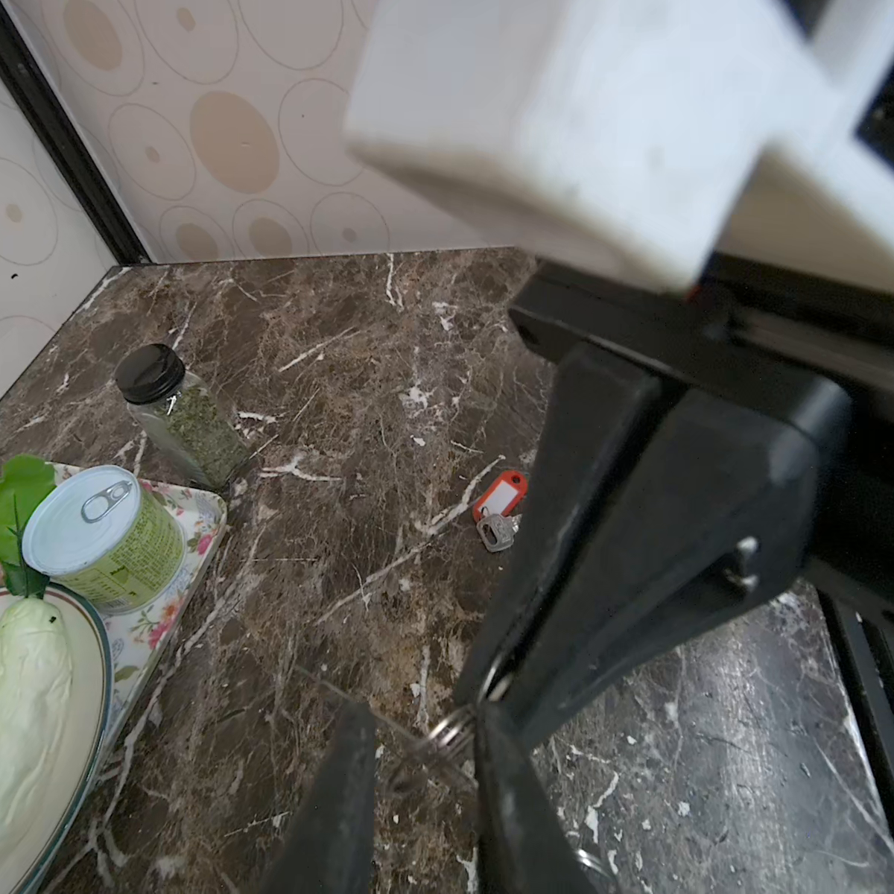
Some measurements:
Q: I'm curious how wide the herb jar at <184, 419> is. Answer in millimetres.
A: 53 mm
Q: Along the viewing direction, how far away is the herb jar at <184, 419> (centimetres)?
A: 35.1 cm
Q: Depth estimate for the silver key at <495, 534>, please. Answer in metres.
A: 0.336 m
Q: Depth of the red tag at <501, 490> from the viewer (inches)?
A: 14.0 in
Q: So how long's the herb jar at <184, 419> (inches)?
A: 4.6 in
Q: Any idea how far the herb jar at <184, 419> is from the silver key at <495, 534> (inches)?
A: 9.0 in
